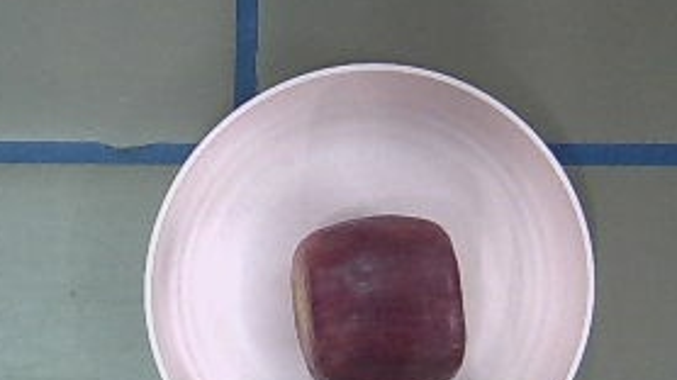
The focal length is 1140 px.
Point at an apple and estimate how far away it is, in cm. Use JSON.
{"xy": [381, 303], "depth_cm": 43.9}
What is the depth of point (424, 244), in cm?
44.7
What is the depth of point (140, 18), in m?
0.50
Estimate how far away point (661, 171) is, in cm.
51.5
